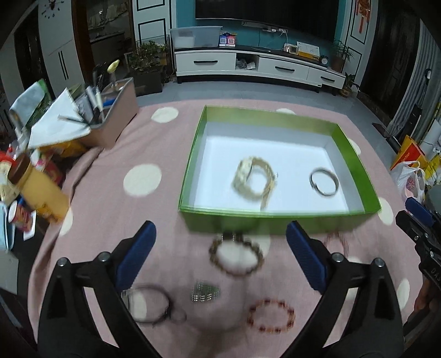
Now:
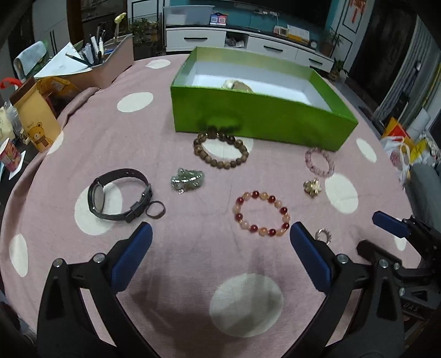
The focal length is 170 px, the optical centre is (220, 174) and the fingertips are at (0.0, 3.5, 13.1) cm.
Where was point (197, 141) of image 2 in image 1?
[212, 249]
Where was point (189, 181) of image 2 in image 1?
[207, 298]
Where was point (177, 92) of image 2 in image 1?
[187, 214]
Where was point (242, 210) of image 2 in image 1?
[254, 316]
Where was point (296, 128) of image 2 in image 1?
[316, 223]
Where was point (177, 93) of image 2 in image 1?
[188, 214]
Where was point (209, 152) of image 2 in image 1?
[224, 258]
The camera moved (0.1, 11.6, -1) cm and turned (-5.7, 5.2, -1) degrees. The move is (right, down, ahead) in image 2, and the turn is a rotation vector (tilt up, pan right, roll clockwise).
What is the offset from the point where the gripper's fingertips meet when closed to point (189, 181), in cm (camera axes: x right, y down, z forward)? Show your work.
Match in image 1: (207, 298)
Lens distortion: too large to triangulate
Depth by eye ≈ 17.5 cm
Right of the camera = (x − centre x) × depth ÷ focal length = (189 − 220) × 17.5 ÷ 170 = -3.2 cm
Down from the camera = (y − centre y) × depth ÷ focal length = (181 − 174) × 17.5 ÷ 170 = 0.7 cm
From the fingertips = (right, down, depth) − fingertips = (-3.2, 0.7, 17.5) − (0.0, 3.5, 13.1) = (-3.2, -2.8, 4.4) cm
Between the fingers? no
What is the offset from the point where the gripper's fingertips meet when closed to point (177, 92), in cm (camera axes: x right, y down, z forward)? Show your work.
Match in image 1: (187, 214)
Lens distortion: too large to triangulate
Depth by eye ≈ 17.5 cm
Right of the camera ≈ -5.0 cm
Down from the camera ≈ -9.5 cm
From the fingertips = (right, down, depth) − fingertips = (-5.0, -9.5, 17.5) − (0.0, 3.5, 13.1) = (-5.0, -13.0, 4.4) cm
Between the fingers? no
